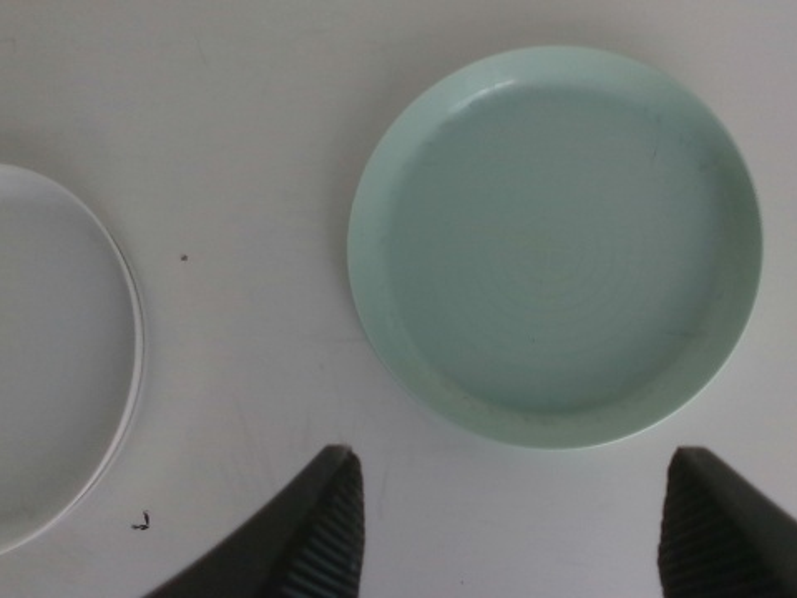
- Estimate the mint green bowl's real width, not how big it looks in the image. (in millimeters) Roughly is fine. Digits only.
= 186
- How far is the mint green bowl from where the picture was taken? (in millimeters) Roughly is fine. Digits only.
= 352
